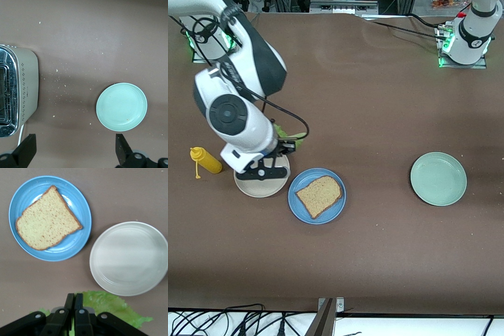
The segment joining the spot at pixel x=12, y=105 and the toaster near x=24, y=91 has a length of 5 centimeters.
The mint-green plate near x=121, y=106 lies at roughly 54 centimeters from the camera.
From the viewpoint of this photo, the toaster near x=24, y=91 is 38 centimeters away.
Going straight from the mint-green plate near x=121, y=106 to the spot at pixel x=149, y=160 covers 44 centimeters.
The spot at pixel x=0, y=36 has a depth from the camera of 49 centimeters.
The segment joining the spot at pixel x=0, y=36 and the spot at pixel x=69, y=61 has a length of 26 centimeters.
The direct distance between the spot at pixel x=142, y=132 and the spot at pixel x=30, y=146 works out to 55 centimeters.
